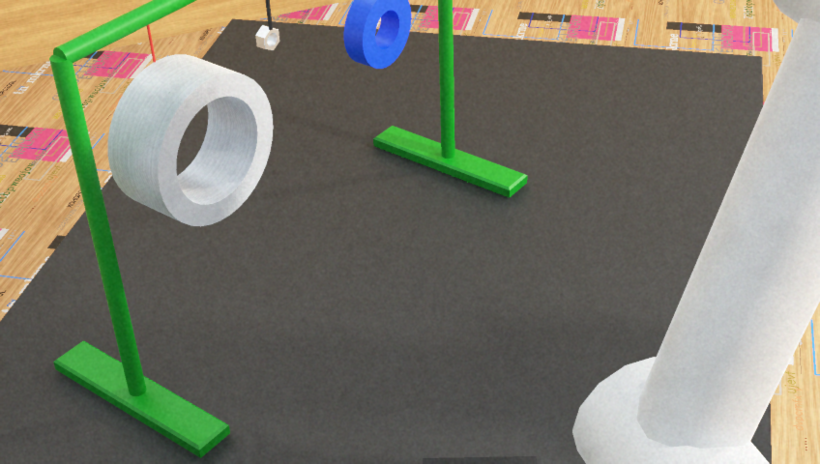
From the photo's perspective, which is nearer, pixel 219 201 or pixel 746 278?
pixel 746 278

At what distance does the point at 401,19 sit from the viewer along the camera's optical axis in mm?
969

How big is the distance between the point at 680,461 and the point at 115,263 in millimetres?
403

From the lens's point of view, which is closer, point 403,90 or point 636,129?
point 636,129

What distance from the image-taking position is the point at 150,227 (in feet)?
3.54

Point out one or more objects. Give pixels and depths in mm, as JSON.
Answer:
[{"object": "nut", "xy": [267, 38], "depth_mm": 872}]

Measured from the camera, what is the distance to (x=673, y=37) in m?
2.88

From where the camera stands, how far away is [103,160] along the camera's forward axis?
2514 millimetres

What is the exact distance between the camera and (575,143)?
116.9cm

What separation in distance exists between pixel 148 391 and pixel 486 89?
0.54m

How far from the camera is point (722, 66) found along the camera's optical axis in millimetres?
1285

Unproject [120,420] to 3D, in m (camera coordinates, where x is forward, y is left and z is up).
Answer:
(0.882, 0.214, -0.139)

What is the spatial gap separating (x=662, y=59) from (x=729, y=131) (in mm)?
159

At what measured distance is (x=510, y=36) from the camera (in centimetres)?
291.2

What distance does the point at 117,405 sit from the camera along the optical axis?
88.8 centimetres

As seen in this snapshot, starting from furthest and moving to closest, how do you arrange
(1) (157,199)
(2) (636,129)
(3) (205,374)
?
(2) (636,129) → (3) (205,374) → (1) (157,199)

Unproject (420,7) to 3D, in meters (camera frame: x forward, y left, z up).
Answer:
(3.061, -0.026, 0.578)

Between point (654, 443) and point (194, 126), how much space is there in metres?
0.71
